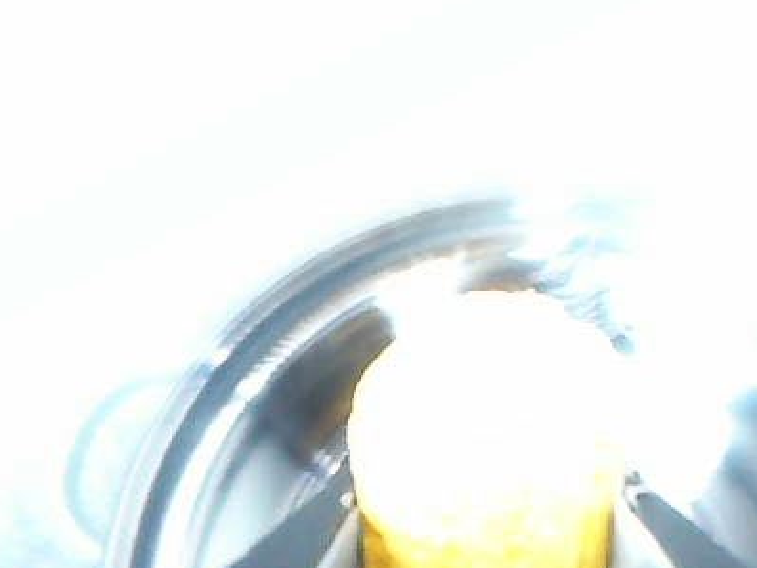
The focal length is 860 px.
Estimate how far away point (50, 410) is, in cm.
40.3
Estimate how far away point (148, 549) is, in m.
0.264
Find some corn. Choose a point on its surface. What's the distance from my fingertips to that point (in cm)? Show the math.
Where the fingertips would meet: at (486, 484), depth ≈ 13.4 cm
Corn: at (482, 435), depth ≈ 11.2 cm
Ahead = object depth − fingertip depth = 11.2 − 13.4 = -2.2 cm
Right of the fingertips ≈ 0.0 cm
Down from the fingertips ≈ -1.1 cm
Total distance = √(ahead² + right² + down²) = √((-2.2)² + 0.0² + (-1.1)²) = 2.5 cm
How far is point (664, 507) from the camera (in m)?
0.115
